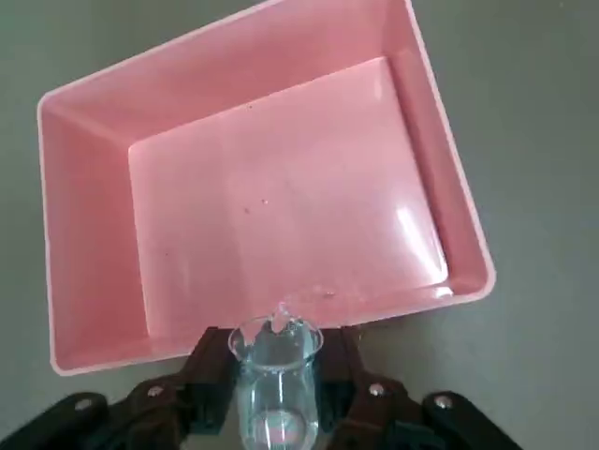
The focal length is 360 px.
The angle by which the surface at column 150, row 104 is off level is 88 degrees.
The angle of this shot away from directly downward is 18 degrees.
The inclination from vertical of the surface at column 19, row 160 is 90 degrees.
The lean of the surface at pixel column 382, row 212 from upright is 90 degrees.
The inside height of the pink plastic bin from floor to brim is 4.0 inches.
